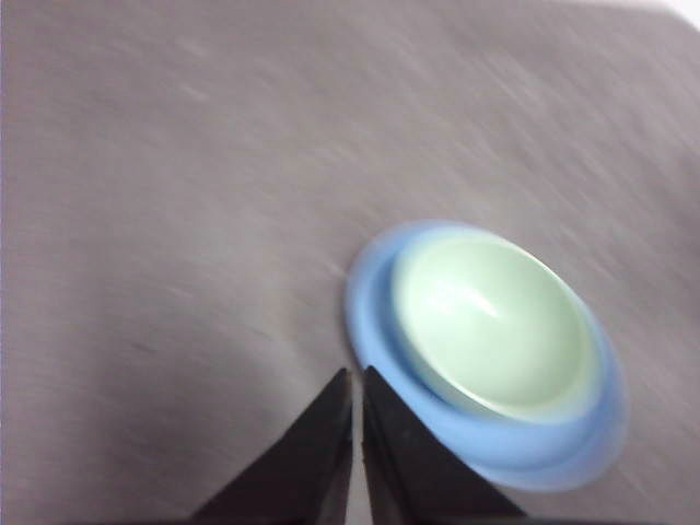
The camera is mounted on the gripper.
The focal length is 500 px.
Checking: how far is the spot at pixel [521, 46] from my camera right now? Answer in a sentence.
I'd say 73.1 centimetres.
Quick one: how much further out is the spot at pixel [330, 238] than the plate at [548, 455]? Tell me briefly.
Roughly 8.2 centimetres farther from the camera.
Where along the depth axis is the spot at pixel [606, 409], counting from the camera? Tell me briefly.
Somewhere near 36.8 centimetres.
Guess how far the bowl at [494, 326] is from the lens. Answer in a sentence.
The camera is 38.8 centimetres from the bowl at [494, 326].
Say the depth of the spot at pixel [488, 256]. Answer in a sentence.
I'd say 38.7 centimetres.
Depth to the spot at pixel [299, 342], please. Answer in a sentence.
The camera is 34.8 centimetres from the spot at pixel [299, 342].
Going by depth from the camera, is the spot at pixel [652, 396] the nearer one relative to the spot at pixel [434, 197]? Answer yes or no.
Yes.
